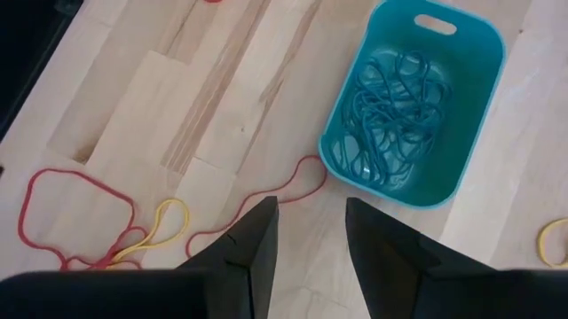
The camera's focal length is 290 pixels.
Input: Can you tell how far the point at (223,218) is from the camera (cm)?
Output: 26.4cm
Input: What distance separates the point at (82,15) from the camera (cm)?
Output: 30.0cm
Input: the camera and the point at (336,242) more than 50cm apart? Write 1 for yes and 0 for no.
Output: 0
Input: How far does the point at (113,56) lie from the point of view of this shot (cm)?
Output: 29.2cm
